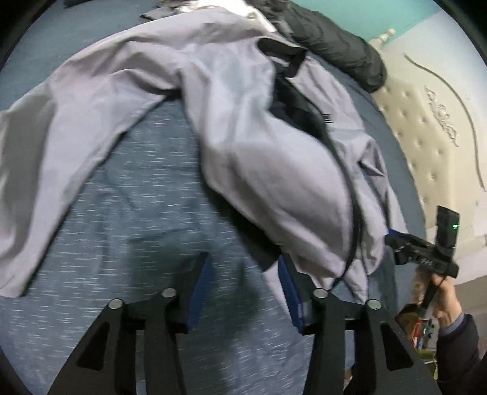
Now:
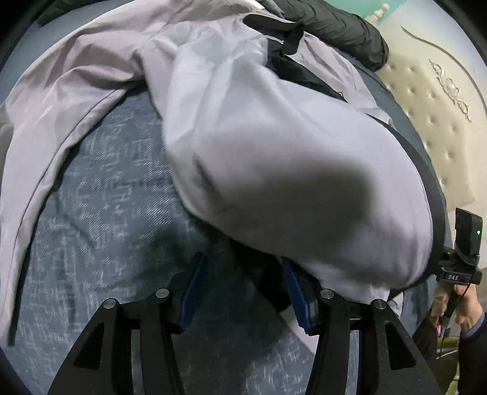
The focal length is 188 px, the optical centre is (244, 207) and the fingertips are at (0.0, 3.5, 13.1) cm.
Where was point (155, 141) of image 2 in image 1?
[186, 140]
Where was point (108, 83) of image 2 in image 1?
[152, 88]
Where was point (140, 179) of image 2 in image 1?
[175, 165]
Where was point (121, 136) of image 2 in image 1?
[161, 132]
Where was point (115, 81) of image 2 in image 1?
[158, 88]
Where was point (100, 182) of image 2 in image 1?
[144, 163]
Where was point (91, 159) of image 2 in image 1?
[136, 145]
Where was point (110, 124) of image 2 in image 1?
[152, 121]
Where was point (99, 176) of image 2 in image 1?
[143, 158]
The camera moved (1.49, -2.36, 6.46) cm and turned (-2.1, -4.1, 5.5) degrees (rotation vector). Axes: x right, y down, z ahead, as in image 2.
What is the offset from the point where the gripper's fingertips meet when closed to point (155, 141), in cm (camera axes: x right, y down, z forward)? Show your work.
Same point in image 1: (186, 140)
Lens distortion: too large to triangulate
Depth ≈ 14.0 cm
Right of the camera ≈ -7.5 cm
Down from the camera ≈ -5.6 cm
Offset = (right, down, depth) - fingertips = (-7.5, -5.6, 14.0) - (0.0, 3.5, 13.1) = (-7.5, -9.1, 0.9) cm
Between the fingers? no
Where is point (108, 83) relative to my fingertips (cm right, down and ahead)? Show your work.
Same point in image 1: (152, 88)
Lens distortion: too large to triangulate
Depth ≈ 12.0 cm
Right of the camera ≈ -13.7 cm
Down from the camera ≈ -12.5 cm
Offset = (right, down, depth) - fingertips = (-13.7, -12.5, 12.0) - (0.0, 3.5, 13.1) = (-13.7, -16.0, -1.1) cm
Between the fingers? no
